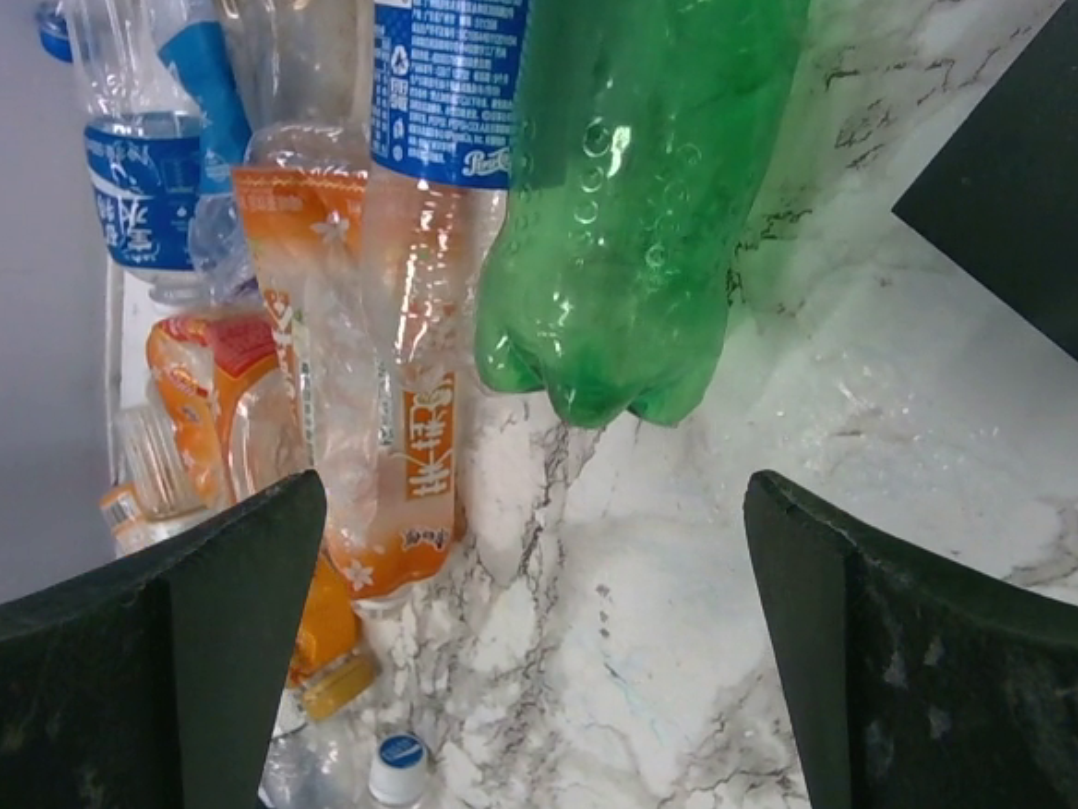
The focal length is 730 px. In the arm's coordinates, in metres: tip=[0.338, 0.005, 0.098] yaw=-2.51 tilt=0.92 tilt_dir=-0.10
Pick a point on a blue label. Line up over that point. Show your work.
Blue label: at (144, 178)
Going straight down, the gripper lands at: (747, 397)
Offset right in the picture ≈ -0.299 m
Offset up in the picture ≈ 0.062 m
Picture right, in the arm's axes = (cos(yaw), sin(yaw)) = (cos(-2.51), sin(-2.51)) = (-0.807, -0.590)
Picture up, in the arm's axes = (-sin(yaw), cos(yaw)) = (0.590, -0.807)
Move = offset right × picture right + offset up × picture up = -0.299 × (-0.807, -0.590) + 0.062 × (0.590, -0.807) = (0.278, 0.126) m
New position = tip + move = (0.338, 0.005) + (0.278, 0.126) = (0.616, 0.131) m
Distance to move = √(0.278² + 0.126²) = 0.305 m
Lined up already (within 0.02 m)? 0.305 ≥ 0.02, so no
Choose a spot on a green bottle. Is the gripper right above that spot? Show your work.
Green bottle: at (661, 50)
Going straight down, the gripper lands at: (747, 397)
Offset right in the picture ≈ 0.007 m, ignoring height (the point only appears left of the landing spot because of the viewpoint)
Offset up in the picture ≈ 0.084 m
Picture right, in the arm's axes = (cos(yaw), sin(yaw)) = (cos(-2.51), sin(-2.51)) = (-0.807, -0.590)
Picture up, in the arm's axes = (-sin(yaw), cos(yaw)) = (0.590, -0.807)
Move = offset right × picture right + offset up × picture up = 0.007 × (-0.807, -0.590) + 0.084 × (0.590, -0.807) = (0.044, -0.072) m
New position = tip + move = (0.338, 0.005) + (0.044, -0.072) = (0.382, -0.067) m
Distance to move = √(0.044² + (-0.072)²) = 0.084 m
Lined up (within 0.02 m)? 0.084 ≥ 0.02, so no
